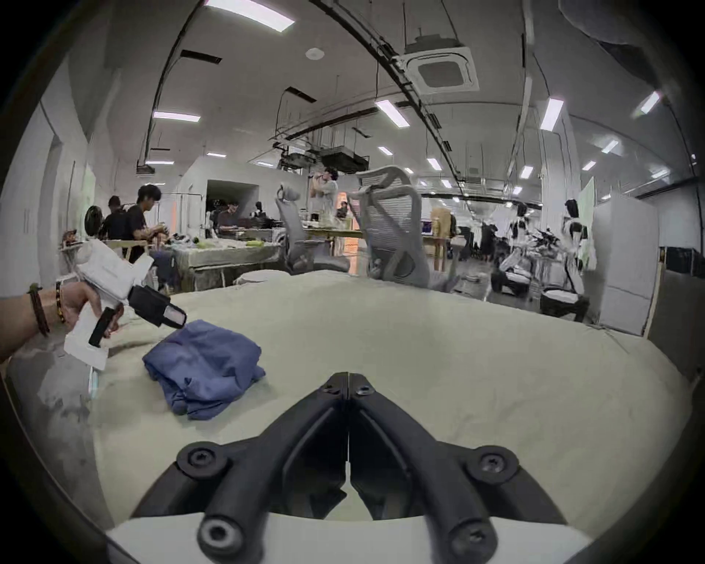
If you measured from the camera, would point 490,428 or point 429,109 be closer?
In the depth comparison of point 490,428 and point 429,109, the closer one is point 490,428.
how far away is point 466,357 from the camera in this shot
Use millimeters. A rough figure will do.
In camera coordinates, point 466,357 has a depth of 397 millimeters.
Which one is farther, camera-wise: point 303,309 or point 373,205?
Between point 303,309 and point 373,205, the one lying at greater depth is point 373,205.
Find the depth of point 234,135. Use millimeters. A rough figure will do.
The image puts point 234,135 at a depth of 5037 millimeters.
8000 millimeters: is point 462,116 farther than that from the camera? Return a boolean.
False
